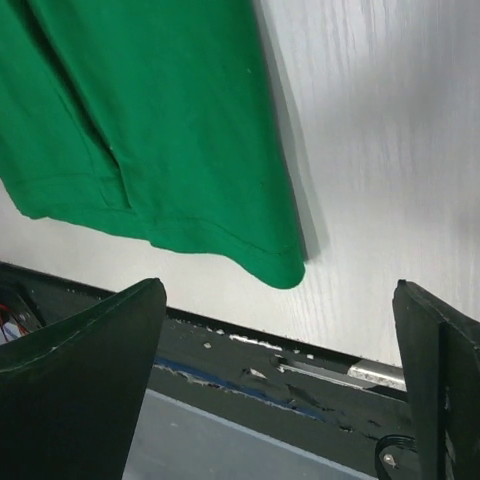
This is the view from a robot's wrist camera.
left/right shift for the green t-shirt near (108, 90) (centimeters; count right as positive)	-8.0
the green t-shirt forward offset from the fingertips along the approach axis (centimeters)	9.8
